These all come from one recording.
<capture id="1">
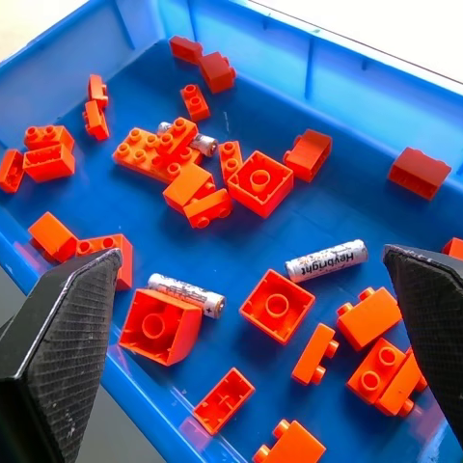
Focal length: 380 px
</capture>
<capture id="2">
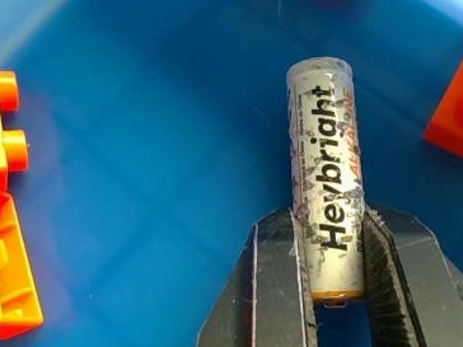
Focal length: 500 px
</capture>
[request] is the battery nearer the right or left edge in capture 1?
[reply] right
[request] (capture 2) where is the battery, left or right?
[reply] right
